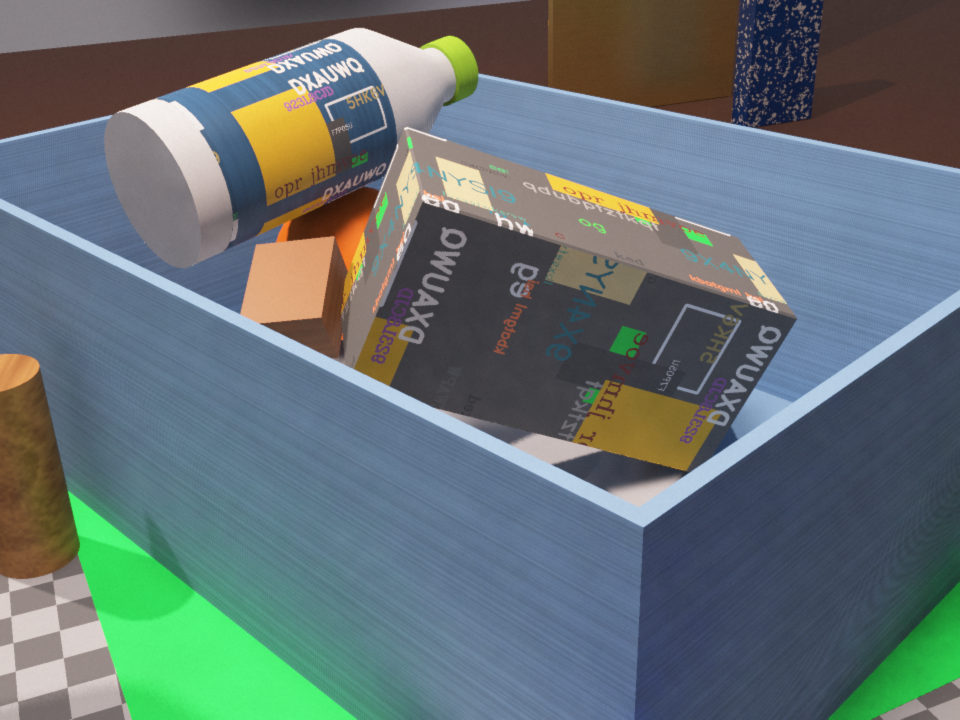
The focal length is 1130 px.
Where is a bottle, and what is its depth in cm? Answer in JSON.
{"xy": [275, 138], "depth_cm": 44.3}
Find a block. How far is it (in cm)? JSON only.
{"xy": [299, 292], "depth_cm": 40.2}
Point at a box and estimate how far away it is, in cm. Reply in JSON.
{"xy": [556, 307], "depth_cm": 37.4}
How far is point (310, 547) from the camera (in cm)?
32.5
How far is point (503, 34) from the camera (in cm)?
445.9
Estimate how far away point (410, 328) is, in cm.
37.0
